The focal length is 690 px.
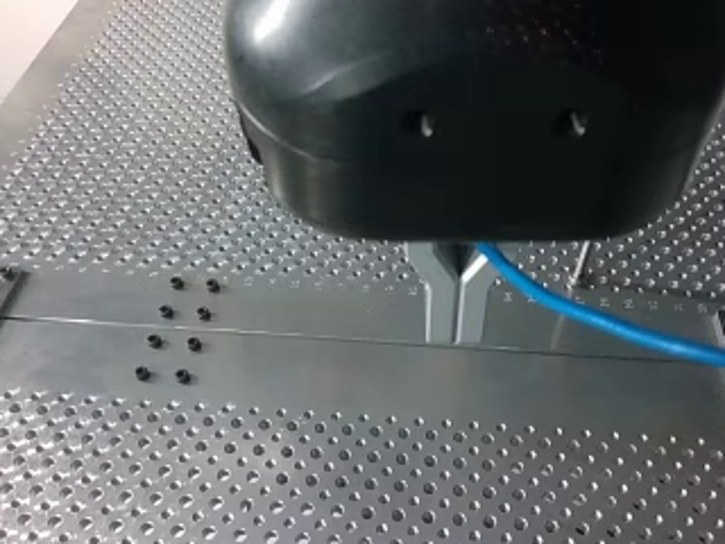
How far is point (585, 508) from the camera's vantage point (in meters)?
0.44

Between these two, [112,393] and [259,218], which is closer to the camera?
[112,393]

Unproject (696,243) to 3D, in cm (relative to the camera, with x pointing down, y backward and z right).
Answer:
(-2.6, -60.3, 29.9)

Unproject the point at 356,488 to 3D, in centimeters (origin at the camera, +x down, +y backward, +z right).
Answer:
(14.5, -45.9, -0.4)

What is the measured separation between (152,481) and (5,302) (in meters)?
0.21

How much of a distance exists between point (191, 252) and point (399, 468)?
10.69 inches

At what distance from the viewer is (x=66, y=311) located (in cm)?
57.0

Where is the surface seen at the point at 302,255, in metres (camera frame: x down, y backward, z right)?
(-0.015, -0.607, -0.052)

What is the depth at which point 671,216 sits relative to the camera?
2.060 feet

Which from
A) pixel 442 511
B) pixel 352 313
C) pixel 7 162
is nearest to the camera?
pixel 442 511

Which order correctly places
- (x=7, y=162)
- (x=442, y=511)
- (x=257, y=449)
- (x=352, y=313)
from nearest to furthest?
(x=442, y=511), (x=257, y=449), (x=352, y=313), (x=7, y=162)

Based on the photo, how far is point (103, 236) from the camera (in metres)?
0.63

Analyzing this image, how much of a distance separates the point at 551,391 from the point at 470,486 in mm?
101

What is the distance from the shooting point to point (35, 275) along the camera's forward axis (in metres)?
0.60

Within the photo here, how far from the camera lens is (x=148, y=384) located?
52.1 cm

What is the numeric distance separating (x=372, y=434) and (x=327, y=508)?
0.206 ft

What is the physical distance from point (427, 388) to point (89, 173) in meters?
0.40

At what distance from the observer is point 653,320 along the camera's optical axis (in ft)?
1.80

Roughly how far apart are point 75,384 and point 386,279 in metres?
0.25

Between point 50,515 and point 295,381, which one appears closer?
point 50,515

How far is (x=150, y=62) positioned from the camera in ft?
2.68

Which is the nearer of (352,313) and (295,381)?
(295,381)

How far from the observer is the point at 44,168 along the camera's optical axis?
0.69m
